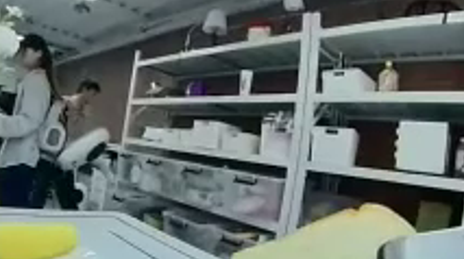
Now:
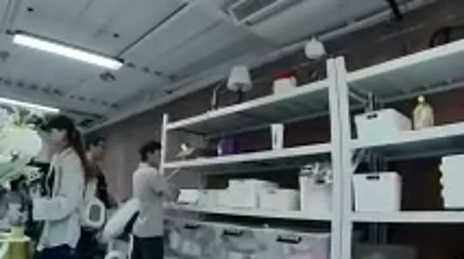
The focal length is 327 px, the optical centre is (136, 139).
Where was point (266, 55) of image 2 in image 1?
[245, 3]
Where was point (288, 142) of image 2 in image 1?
[255, 89]
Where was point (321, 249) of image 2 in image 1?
[275, 193]
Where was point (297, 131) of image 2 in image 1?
[265, 79]
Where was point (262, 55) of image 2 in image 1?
[241, 2]
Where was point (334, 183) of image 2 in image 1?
[294, 133]
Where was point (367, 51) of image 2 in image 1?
[344, 11]
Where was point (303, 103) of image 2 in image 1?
[275, 53]
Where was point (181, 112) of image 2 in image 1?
[154, 50]
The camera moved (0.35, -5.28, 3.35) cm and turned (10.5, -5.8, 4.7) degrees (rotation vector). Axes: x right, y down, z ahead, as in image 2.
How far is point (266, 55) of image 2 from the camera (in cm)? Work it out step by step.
Same point in image 1: (245, 3)
Lens distortion: too large to triangulate
Depth by eye ≈ 332.7 cm
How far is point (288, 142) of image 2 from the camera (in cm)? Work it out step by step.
Same point in image 1: (255, 89)
Lens distortion: too large to triangulate
Depth by eye ≈ 292.6 cm
